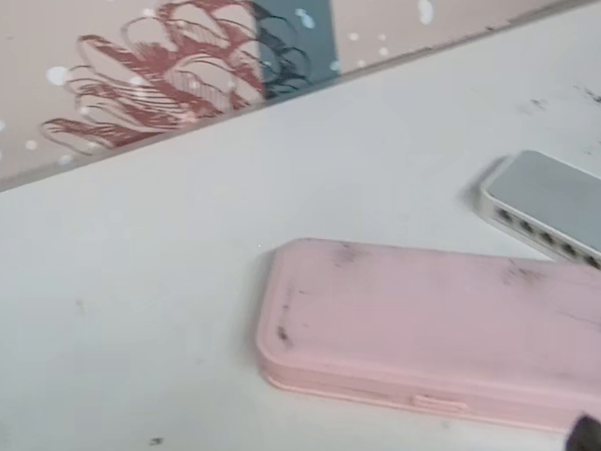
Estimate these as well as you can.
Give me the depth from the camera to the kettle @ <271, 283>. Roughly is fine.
I'd need a view that shows the kettle, and this one doesn't.
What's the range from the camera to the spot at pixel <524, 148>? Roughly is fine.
20 in
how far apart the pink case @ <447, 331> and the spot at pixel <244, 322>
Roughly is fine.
5 in
